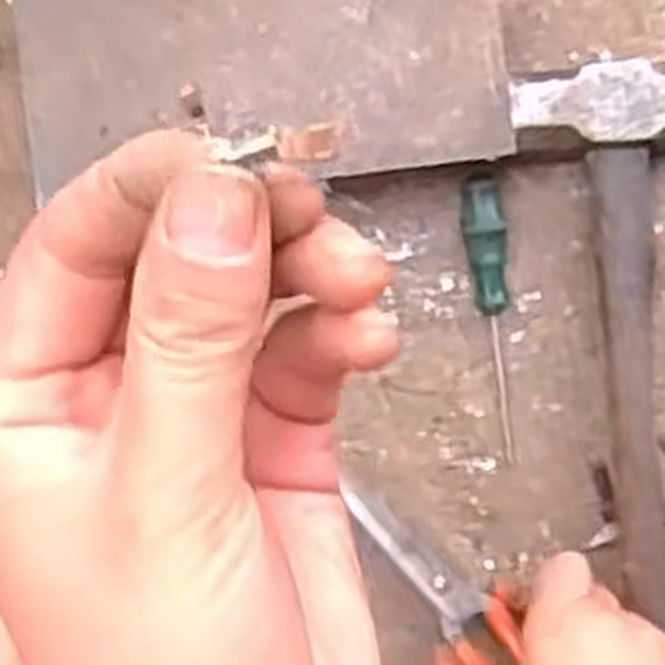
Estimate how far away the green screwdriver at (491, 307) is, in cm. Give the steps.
Edges: (473, 175), (513, 461)
Actual size across the view ≈ 14.2 cm
Size in pixels = √((513 - 473)² + (461 - 175)²) = 289 px
Focal length ≈ 1280 px
Depth = focal length · actual size / size in pixels = 1280 · 14.2 / 289 = 62.9 cm
